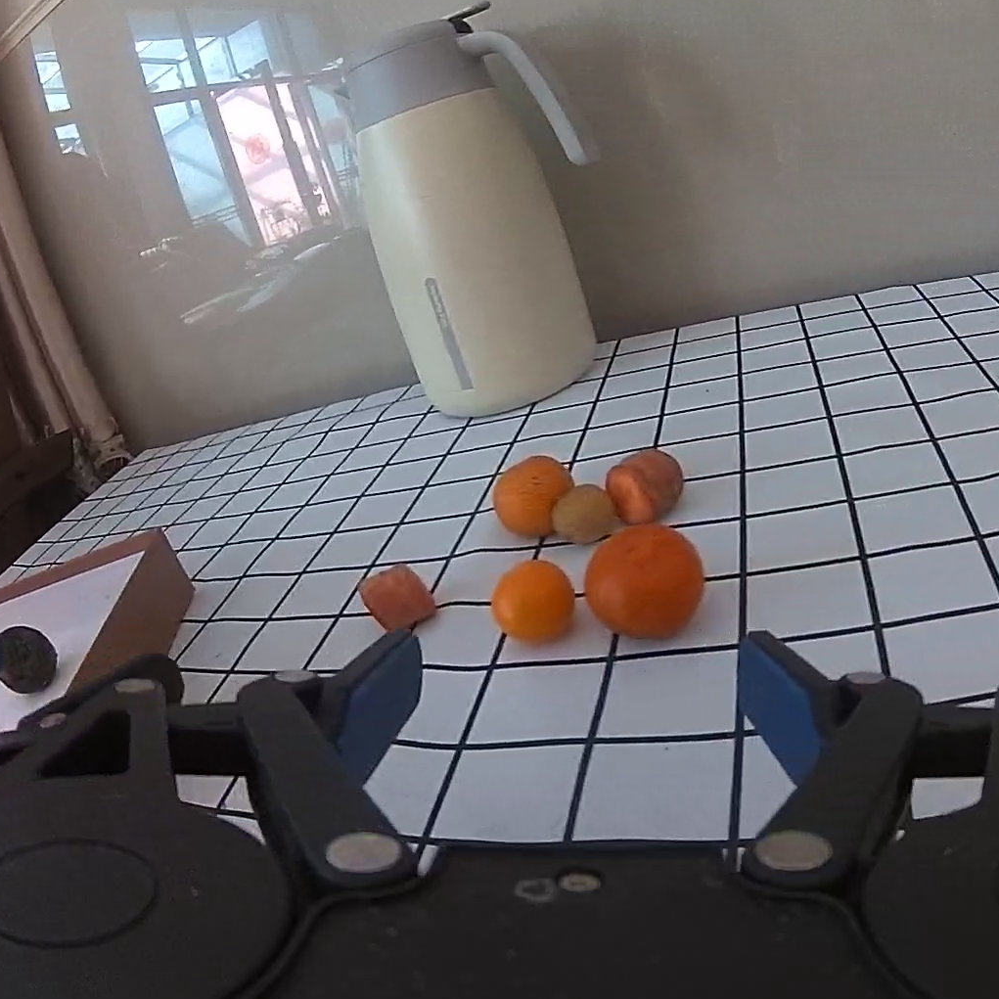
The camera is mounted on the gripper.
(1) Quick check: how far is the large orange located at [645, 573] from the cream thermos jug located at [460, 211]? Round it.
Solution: Approximately 12 in.
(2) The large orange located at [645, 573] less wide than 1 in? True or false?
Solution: False.
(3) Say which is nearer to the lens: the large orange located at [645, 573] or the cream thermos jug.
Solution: The large orange.
